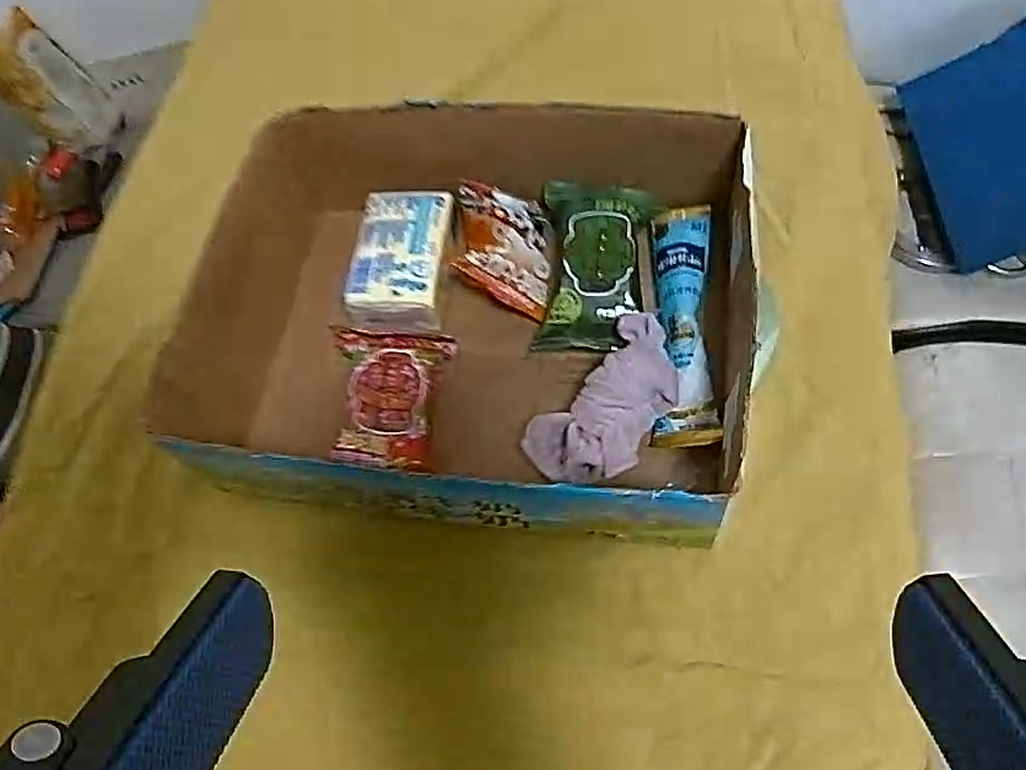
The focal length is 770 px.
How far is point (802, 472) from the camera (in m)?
0.456
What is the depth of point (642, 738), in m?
0.385
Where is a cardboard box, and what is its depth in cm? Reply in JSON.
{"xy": [248, 391], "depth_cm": 48.9}
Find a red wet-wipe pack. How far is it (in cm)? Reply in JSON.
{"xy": [390, 386], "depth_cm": 47.0}
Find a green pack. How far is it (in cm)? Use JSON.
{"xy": [601, 225], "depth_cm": 48.7}
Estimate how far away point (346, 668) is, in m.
0.411
